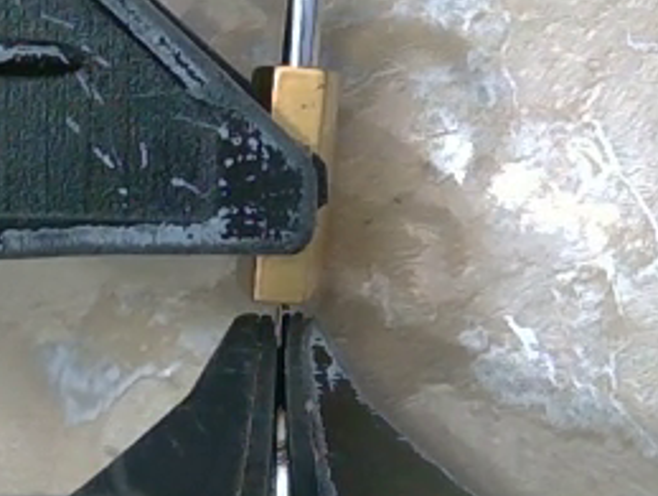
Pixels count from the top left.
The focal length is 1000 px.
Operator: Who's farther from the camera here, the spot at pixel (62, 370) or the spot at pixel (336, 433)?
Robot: the spot at pixel (62, 370)
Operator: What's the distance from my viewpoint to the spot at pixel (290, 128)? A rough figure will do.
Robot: approximately 13 cm
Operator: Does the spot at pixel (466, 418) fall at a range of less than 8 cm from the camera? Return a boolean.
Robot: false
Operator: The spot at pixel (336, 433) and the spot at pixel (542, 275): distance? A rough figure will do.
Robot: approximately 6 cm
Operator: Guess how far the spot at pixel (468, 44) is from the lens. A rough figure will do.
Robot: approximately 16 cm
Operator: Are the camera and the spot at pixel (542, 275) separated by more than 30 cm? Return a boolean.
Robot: false
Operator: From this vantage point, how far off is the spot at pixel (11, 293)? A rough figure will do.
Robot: approximately 19 cm
